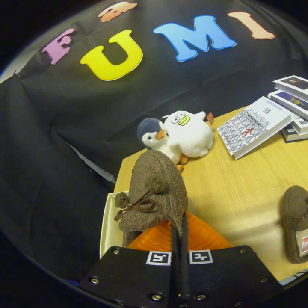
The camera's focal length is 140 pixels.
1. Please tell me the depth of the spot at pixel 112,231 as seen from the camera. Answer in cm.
I'd estimate 27.0 cm.
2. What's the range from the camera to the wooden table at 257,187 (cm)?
The depth is 27.6 cm.
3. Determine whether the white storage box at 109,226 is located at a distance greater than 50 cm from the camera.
no
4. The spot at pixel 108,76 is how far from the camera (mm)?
Somewhere near 532 mm.
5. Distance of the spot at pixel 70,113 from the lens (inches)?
25.6 in from the camera.
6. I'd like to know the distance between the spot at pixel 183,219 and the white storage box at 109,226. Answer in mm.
They're about 247 mm apart.
